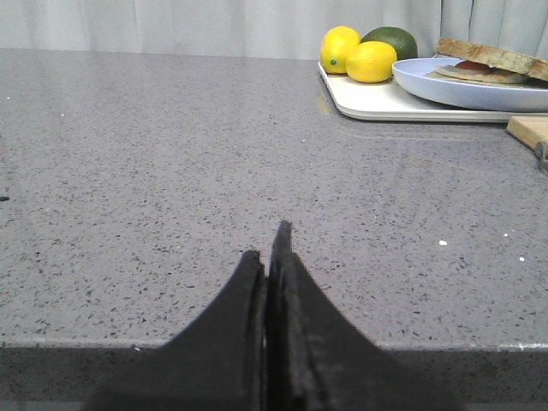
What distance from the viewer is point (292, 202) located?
0.297 metres

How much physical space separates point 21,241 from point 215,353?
0.747ft

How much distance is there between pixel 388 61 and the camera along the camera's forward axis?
57.8cm

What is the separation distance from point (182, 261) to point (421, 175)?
0.208m

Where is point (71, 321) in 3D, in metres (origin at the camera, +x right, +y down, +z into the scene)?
(-0.093, 0.062, 0.195)

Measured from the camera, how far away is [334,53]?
0.609 m

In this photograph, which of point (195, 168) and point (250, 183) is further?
point (195, 168)

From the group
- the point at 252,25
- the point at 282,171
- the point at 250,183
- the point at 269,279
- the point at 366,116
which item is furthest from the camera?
the point at 252,25

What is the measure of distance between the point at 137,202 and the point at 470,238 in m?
0.220

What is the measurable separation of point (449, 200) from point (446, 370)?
14.7 cm

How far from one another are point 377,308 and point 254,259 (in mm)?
115

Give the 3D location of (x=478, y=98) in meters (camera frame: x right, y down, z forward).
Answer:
(0.213, -0.093, 0.443)

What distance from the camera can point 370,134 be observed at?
42.5cm

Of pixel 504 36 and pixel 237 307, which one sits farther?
pixel 504 36

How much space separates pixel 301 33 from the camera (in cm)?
73.8

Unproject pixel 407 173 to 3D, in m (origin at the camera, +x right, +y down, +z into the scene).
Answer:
(0.109, -0.011, 0.346)

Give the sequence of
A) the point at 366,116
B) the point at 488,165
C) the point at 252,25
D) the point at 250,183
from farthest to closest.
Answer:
the point at 252,25
the point at 366,116
the point at 488,165
the point at 250,183

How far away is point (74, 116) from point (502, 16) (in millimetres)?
704

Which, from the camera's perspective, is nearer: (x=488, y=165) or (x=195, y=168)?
(x=195, y=168)

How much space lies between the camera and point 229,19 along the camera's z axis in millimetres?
720

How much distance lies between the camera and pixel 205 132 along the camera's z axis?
415 mm

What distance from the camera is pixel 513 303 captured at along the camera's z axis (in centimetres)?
21.5

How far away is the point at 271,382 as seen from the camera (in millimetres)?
95
